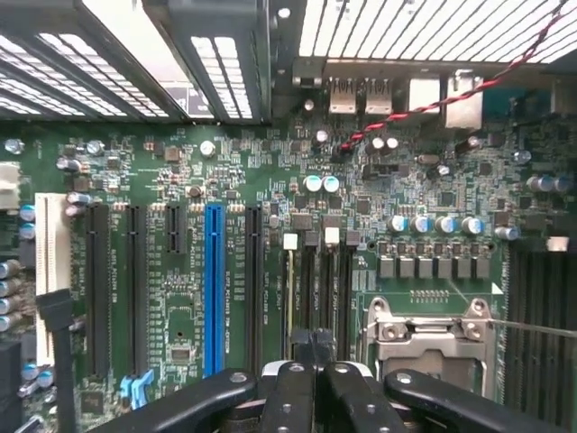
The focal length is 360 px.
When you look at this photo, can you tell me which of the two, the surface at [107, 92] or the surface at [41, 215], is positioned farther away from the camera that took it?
surface at [41, 215]
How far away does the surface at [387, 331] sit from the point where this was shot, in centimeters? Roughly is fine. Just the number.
19
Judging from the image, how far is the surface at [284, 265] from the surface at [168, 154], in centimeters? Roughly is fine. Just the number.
8
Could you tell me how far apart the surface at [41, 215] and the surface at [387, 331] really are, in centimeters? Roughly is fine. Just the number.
19
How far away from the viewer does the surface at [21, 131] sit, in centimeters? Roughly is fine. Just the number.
18
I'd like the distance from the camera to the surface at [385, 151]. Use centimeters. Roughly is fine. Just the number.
19
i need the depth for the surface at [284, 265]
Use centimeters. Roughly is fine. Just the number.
19
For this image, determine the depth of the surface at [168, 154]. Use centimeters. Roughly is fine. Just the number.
19
